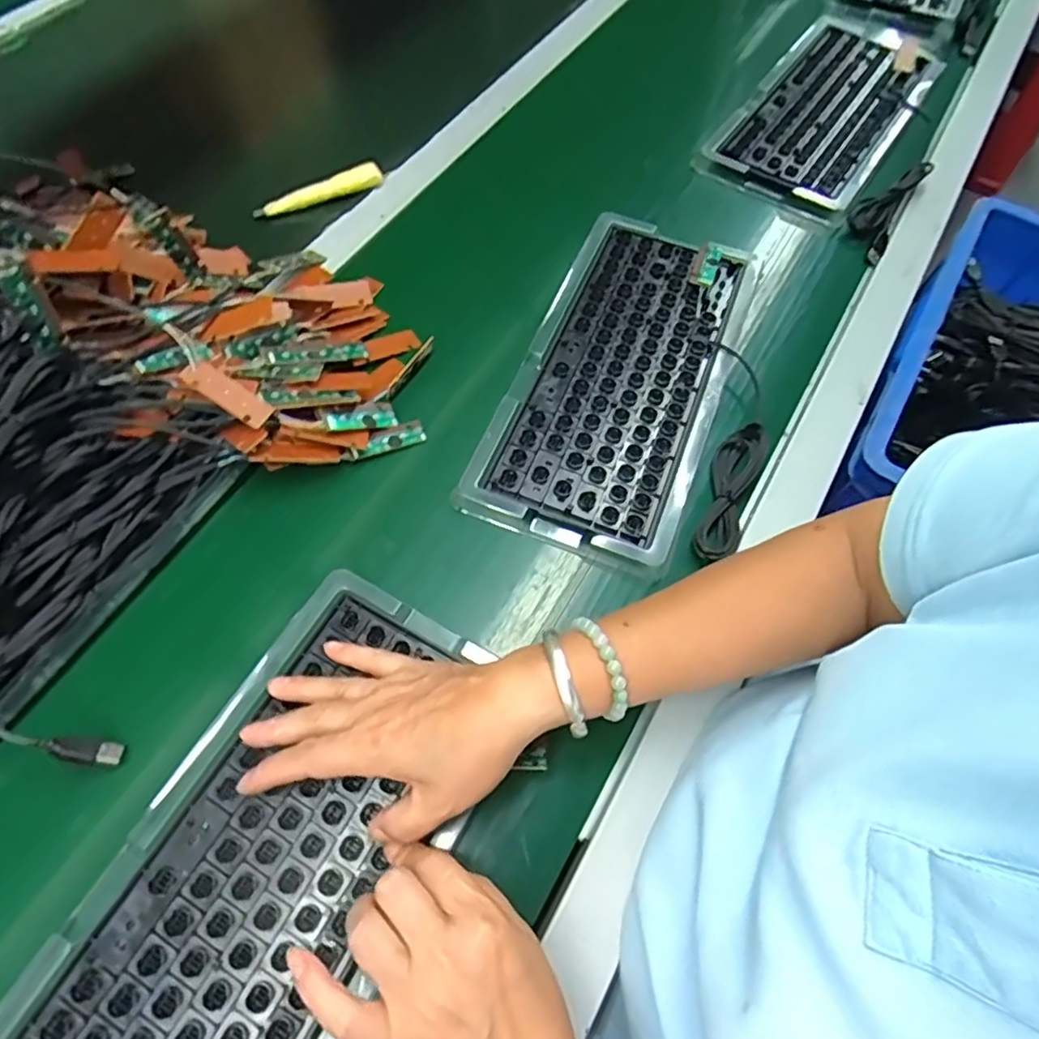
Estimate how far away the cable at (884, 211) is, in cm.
60.1
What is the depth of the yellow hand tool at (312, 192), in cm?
59.2
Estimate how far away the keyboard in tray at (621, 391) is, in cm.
50.0
